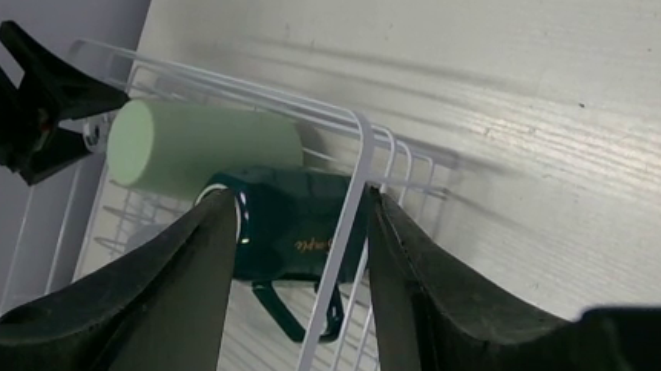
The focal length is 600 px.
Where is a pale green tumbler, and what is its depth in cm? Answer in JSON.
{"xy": [166, 147], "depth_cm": 39.4}
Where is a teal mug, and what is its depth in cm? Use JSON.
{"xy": [289, 209], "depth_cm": 35.9}
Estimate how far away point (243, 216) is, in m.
0.34
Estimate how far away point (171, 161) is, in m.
0.40
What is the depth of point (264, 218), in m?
0.35
